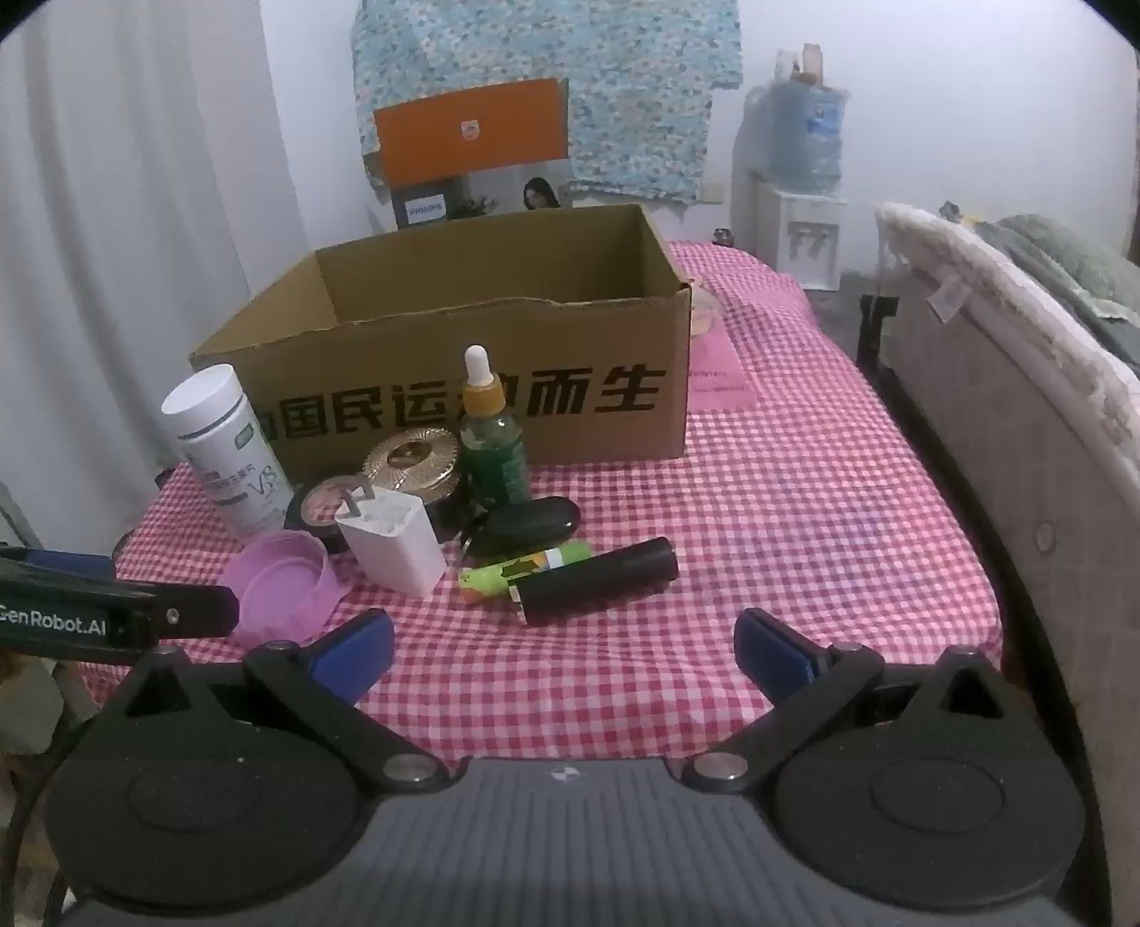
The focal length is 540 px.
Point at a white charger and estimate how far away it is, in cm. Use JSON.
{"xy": [385, 526], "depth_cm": 23.2}
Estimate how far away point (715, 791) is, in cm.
5.4
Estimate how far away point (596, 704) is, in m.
0.201
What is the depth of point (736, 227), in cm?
168.6
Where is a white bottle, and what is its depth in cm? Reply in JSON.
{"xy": [211, 420], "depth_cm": 23.8}
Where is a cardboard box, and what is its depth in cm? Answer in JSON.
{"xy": [346, 355], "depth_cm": 26.6}
